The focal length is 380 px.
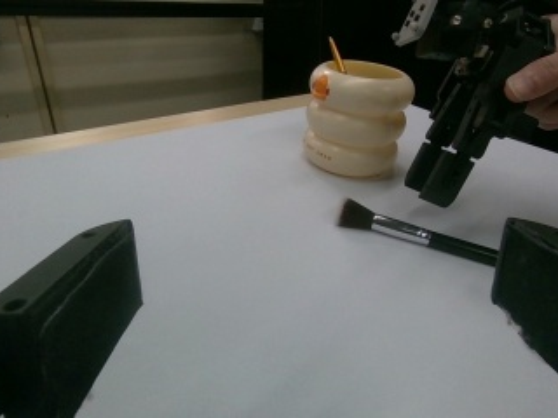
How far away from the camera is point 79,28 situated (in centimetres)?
130.8

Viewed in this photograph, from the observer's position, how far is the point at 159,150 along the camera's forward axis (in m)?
0.402

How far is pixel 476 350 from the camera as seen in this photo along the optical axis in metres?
0.216

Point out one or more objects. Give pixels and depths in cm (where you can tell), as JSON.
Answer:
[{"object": "cup", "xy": [360, 117], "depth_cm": 35.1}, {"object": "thin stick", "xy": [335, 53]}, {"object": "brush", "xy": [421, 235], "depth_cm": 29.6}]

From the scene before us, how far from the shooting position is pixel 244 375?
0.190 metres

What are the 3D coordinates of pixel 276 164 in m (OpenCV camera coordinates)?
(-0.003, -0.047, 0.397)

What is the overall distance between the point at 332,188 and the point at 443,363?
0.632 ft

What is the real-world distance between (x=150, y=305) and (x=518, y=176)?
0.411 meters

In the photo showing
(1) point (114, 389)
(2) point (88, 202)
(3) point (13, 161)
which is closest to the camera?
(1) point (114, 389)

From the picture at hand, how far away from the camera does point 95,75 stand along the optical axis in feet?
4.619

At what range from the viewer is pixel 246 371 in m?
0.192

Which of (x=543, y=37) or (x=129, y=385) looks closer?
(x=129, y=385)

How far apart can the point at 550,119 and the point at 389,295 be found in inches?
6.85

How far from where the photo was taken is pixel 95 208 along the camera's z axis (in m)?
0.302

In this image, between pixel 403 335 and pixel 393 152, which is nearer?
pixel 403 335

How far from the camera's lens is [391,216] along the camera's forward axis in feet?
1.089

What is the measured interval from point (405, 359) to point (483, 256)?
0.402 ft

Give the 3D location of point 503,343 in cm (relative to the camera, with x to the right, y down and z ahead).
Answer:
(13.2, 8.0, 22.1)
